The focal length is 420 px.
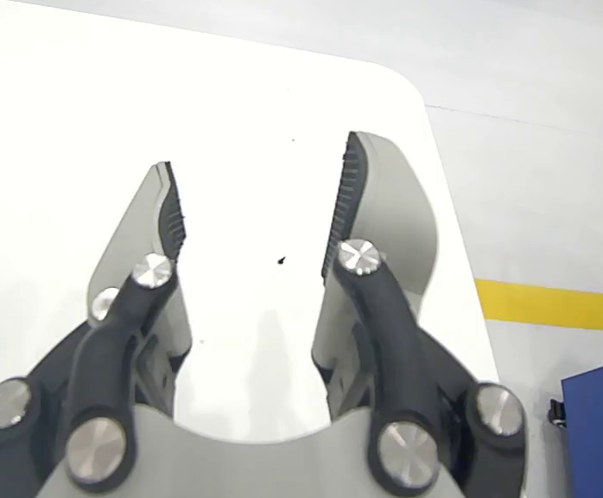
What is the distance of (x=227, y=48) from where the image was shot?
0.37m

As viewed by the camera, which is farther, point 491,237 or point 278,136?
point 491,237

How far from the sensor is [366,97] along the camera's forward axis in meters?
0.38

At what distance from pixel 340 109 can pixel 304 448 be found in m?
0.34

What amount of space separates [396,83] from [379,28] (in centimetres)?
129.7

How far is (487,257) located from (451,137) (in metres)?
0.41

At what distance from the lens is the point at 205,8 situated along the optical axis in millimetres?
1321

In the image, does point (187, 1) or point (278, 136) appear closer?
point (278, 136)

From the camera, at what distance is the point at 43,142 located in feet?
0.93

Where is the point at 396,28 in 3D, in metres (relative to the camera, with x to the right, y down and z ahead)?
(0.367, -0.848, 1.516)

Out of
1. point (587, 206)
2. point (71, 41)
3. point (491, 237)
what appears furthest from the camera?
point (587, 206)

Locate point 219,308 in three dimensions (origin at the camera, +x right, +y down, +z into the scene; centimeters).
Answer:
(-5.2, 3.7, 25.9)

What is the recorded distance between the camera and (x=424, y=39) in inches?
59.97

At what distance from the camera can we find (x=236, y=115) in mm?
337

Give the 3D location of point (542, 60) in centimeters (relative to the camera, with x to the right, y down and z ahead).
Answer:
(99.8, -76.1, 163.5)

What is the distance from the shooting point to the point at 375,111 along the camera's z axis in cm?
37.7

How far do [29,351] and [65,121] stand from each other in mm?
174

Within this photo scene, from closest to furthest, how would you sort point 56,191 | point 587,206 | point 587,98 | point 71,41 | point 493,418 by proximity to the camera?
point 493,418 → point 56,191 → point 71,41 → point 587,206 → point 587,98

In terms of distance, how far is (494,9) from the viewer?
1.75 meters

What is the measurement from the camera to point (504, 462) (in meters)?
0.07

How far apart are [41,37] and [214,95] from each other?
173mm

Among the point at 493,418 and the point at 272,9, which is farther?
the point at 272,9

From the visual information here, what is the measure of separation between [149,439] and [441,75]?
63.29 inches
